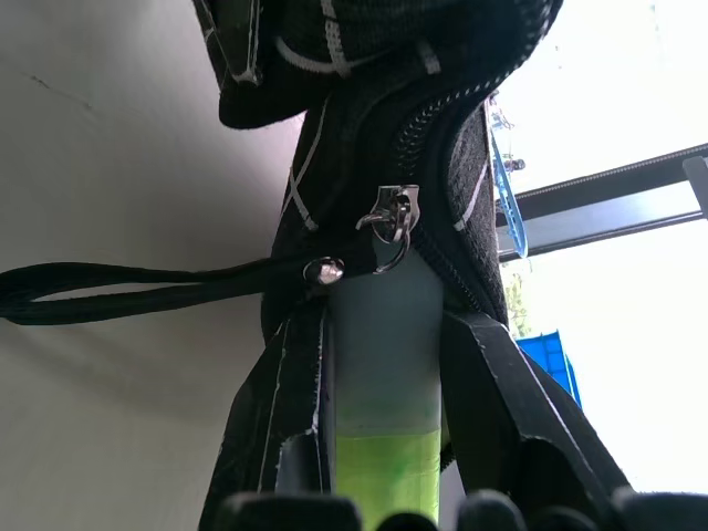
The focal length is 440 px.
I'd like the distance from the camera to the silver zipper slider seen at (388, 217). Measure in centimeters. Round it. The depth is 8 cm.
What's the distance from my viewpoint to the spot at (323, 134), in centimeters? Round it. I'd say 8 cm.
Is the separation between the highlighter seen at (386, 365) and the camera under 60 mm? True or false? false
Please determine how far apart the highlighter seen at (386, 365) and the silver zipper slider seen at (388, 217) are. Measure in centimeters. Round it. I'd say 3 cm.
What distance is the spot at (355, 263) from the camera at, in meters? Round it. Close to 0.08 m.
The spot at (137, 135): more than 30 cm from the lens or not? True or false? false
